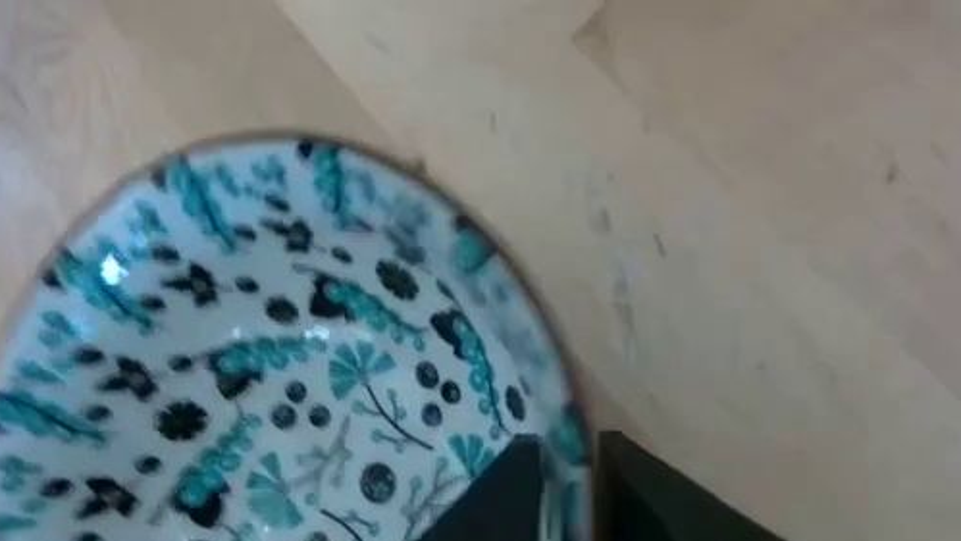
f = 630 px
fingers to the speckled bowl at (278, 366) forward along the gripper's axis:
3.8 cm
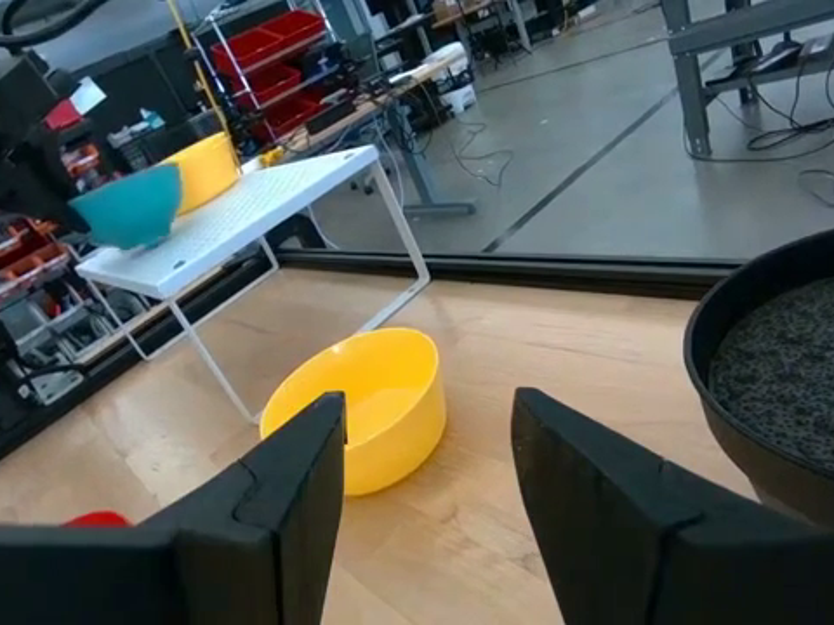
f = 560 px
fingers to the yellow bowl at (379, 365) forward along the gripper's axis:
25.8 cm
